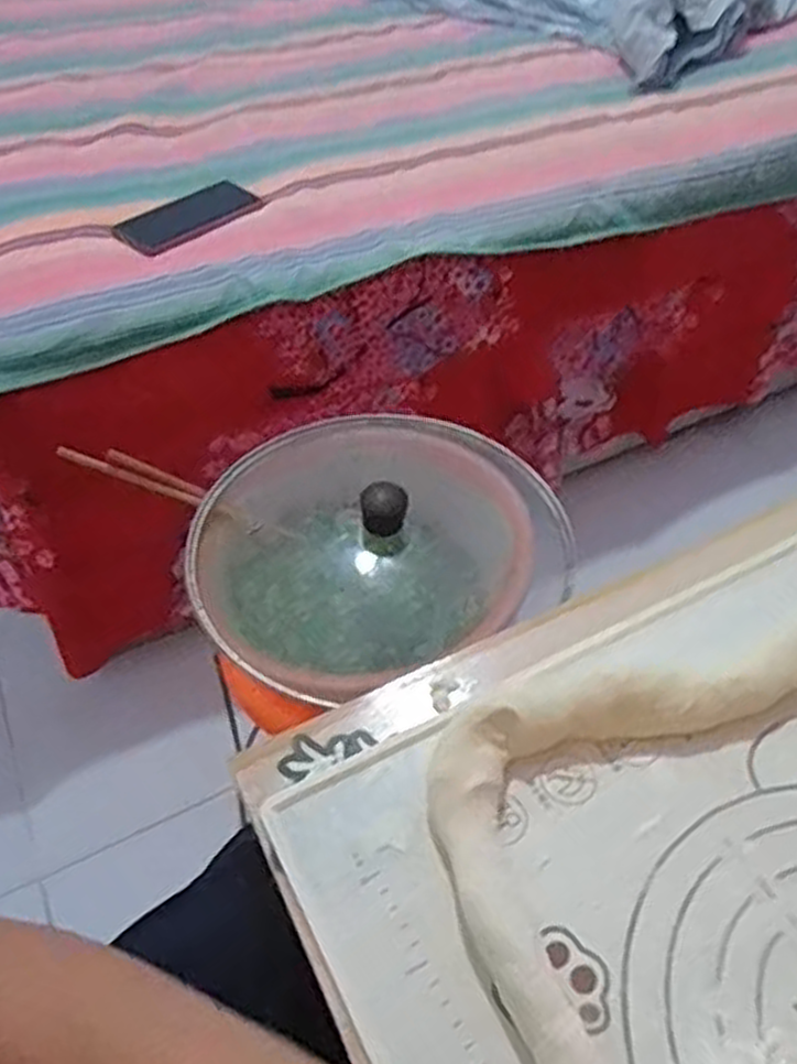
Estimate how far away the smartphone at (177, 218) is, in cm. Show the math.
Opposite edges: (125, 244), (252, 192)
True size across the view ≈ 15.8 cm
Size in pixels = √((252 − 125)² + (244 − 192)²) = 137 px
Focal length ≈ 870 px
Depth = focal length × true size ÷ size in pixels = 870 × 15.8 ÷ 137 = 100.3 cm
